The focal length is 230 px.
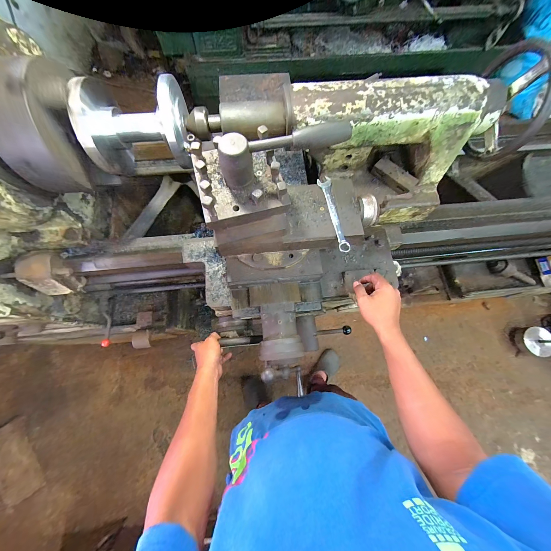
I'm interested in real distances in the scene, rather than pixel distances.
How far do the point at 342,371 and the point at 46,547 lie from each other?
6.692 ft

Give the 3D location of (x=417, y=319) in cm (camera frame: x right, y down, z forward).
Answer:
(91.8, 28.4, 150.9)

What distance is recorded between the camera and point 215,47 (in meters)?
1.483

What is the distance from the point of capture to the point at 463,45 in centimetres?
166.6

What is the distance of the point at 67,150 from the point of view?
17.19 inches

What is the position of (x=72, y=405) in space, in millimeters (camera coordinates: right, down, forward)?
(-1245, 795, 1431)

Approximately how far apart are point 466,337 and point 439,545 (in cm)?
162.3

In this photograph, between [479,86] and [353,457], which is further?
[479,86]

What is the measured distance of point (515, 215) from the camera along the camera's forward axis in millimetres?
825

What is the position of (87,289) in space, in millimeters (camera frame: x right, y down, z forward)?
(-666, 51, 827)

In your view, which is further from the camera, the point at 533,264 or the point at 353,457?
the point at 533,264

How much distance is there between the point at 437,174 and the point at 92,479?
2.127 metres

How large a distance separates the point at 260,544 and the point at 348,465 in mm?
140

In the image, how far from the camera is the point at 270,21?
1427 mm

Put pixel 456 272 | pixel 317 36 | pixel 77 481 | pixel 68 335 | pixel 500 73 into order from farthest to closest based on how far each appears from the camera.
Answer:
pixel 317 36, pixel 77 481, pixel 456 272, pixel 68 335, pixel 500 73

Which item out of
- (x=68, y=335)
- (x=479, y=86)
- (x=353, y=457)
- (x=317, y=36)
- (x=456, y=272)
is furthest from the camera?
(x=317, y=36)

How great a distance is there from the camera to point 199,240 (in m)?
0.616

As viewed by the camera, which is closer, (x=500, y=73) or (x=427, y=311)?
(x=500, y=73)

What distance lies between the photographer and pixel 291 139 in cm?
32.4

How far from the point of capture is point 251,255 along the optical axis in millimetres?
520

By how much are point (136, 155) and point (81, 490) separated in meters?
1.784

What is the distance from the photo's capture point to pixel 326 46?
169.9cm

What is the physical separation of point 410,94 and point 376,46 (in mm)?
1935
